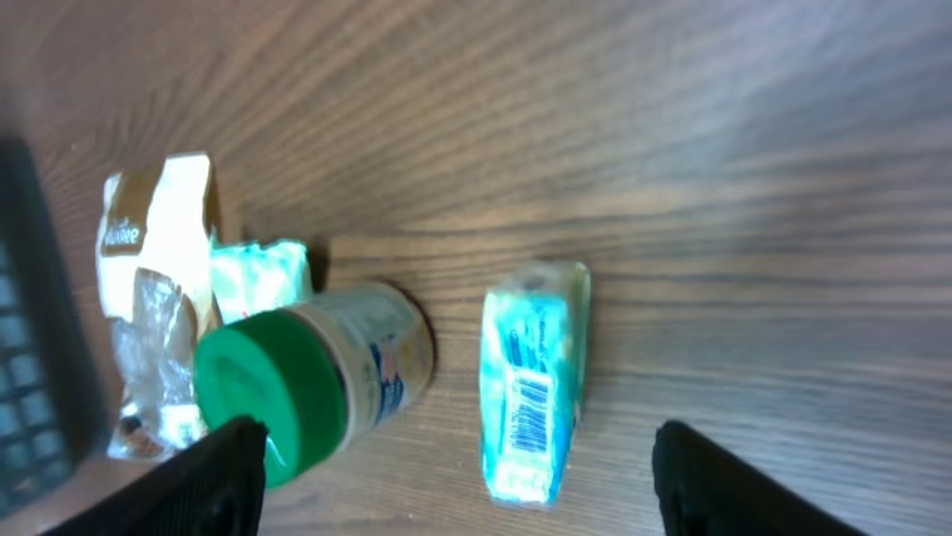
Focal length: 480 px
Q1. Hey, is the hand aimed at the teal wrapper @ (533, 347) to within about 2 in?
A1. Yes

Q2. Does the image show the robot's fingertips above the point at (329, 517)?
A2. Yes

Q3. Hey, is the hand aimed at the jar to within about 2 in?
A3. No

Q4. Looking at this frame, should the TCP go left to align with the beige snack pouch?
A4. Yes

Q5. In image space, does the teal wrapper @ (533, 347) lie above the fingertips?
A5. Yes

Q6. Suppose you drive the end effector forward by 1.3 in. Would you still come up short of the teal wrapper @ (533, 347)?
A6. Yes

